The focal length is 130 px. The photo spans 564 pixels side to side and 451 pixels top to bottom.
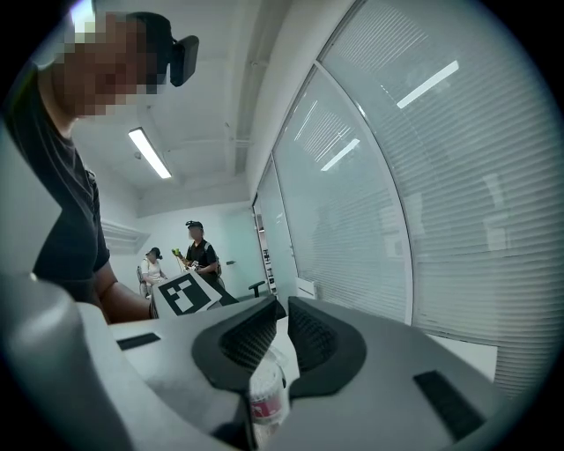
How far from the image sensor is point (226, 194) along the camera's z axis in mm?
3145

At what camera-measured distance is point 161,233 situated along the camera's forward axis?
2482 mm

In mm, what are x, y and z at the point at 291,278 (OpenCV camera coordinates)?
(104, 597, 1504)

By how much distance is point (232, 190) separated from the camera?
10.541 feet

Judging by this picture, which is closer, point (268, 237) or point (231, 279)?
point (268, 237)

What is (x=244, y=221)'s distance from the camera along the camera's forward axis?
3.151 meters

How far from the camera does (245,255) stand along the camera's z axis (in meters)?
2.995

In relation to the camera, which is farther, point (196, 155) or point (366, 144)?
point (196, 155)

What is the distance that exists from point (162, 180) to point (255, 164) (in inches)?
100.11

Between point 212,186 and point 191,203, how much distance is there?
0.670 metres

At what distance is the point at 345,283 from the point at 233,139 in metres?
2.553

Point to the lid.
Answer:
[263,391]

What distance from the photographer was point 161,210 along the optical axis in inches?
100.95

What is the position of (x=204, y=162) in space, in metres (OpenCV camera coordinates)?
(-1.836, -1.538, 2.679)

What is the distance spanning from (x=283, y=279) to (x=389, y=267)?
1.507 metres

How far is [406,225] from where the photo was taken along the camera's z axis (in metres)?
0.386

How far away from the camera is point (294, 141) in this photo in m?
1.012

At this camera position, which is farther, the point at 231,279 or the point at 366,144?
the point at 231,279
